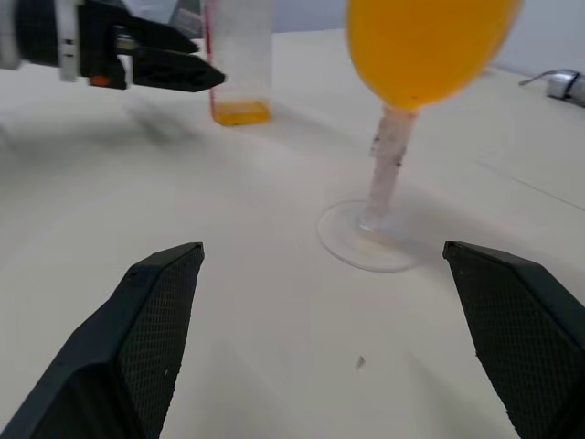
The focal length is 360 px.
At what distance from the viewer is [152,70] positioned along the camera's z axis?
10.81 inches

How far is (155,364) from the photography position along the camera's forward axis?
69mm

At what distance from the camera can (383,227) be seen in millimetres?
230

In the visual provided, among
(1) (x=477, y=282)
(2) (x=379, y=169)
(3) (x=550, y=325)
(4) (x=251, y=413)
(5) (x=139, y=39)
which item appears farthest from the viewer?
(5) (x=139, y=39)

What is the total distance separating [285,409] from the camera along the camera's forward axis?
130 mm

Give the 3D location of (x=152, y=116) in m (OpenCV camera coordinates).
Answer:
(-0.135, -0.103, 0.352)

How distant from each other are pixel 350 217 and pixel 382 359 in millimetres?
105

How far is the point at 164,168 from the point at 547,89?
1.789ft

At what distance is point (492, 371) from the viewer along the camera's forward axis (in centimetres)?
8.0

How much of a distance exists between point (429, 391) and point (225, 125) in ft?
0.936

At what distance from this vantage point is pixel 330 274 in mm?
194

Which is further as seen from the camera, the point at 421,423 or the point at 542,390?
the point at 421,423

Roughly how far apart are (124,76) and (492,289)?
293 millimetres

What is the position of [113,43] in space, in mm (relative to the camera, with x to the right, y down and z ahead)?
(-128, -130, 259)

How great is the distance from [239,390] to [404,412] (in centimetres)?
6.1

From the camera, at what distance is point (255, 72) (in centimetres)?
33.2

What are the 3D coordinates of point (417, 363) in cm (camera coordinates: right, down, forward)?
(5.4, 6.0, 15.0)

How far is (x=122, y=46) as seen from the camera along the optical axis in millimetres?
260

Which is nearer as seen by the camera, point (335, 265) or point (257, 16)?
point (335, 265)

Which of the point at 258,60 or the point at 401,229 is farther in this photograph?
the point at 258,60

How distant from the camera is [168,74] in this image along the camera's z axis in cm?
28.4

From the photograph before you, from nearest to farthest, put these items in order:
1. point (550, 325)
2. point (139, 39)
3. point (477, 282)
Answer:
point (550, 325) < point (477, 282) < point (139, 39)
